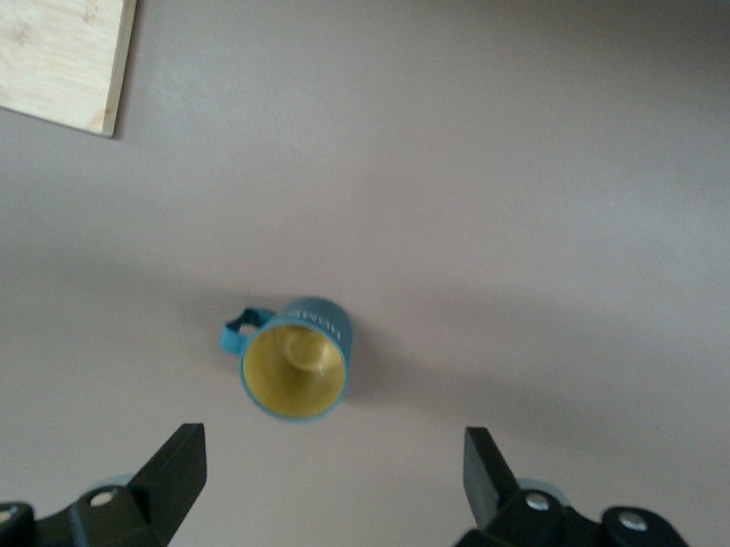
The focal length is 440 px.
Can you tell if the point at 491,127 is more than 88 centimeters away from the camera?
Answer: No
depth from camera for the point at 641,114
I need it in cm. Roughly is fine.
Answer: The depth is 38 centimeters.
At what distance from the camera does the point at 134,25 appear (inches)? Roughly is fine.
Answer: Somewhere near 15 inches.
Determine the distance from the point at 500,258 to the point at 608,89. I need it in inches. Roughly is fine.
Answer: 7 inches or so.
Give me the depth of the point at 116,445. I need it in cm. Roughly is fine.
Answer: 46 centimeters from the camera.
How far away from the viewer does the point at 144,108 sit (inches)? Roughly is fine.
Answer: Roughly 16 inches.
